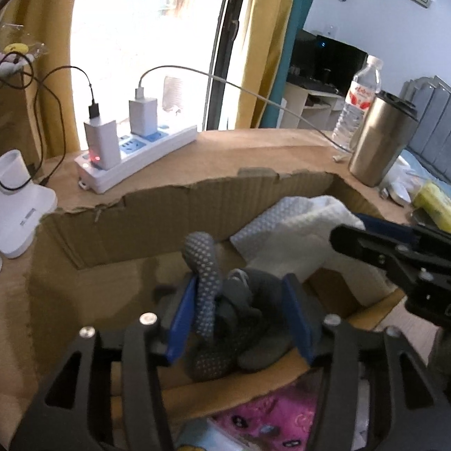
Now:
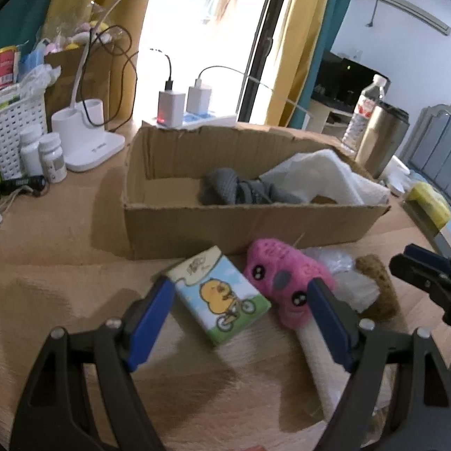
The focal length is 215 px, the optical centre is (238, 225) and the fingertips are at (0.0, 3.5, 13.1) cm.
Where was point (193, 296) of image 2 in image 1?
out of view
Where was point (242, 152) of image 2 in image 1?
[201, 215]
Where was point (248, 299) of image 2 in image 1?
out of view
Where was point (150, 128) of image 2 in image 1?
[55, 216]
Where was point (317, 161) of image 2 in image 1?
[318, 225]
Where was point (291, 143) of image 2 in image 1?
[275, 184]
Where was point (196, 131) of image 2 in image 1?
[120, 204]
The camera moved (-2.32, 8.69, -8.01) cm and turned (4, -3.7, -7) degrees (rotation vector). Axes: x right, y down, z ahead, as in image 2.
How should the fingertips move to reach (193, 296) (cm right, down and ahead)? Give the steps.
In image 1: out of view, so can't triangulate
Depth ~ 13.2 cm
Right of the camera ~ -2.9 cm
Down from the camera ~ 4.6 cm
Offset = (right, down, depth) - fingertips = (-2.9, 4.6, 13.2) - (0.0, 3.5, 13.1) = (-2.9, 1.1, 0.1) cm
If I closed now, would that point be between the fingertips? maybe
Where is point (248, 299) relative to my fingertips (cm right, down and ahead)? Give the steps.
In image 1: out of view, so can't triangulate
Depth ~ 13.8 cm
Right of the camera ~ 0.7 cm
Down from the camera ~ 5.0 cm
Offset = (right, down, depth) - fingertips = (0.7, 5.0, 13.8) - (0.0, 3.5, 13.1) = (0.7, 1.5, 0.7) cm
If I closed now, would that point be between the fingertips? maybe
